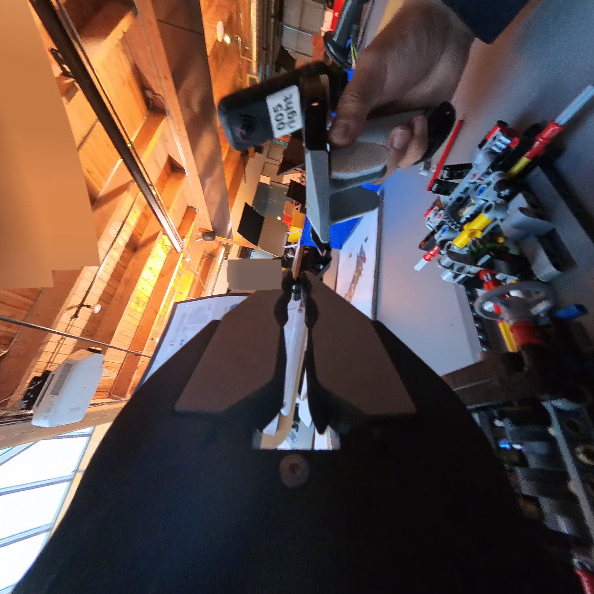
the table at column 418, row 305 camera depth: 0.24 m
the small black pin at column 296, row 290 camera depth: 0.13 m
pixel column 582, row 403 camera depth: 0.08 m
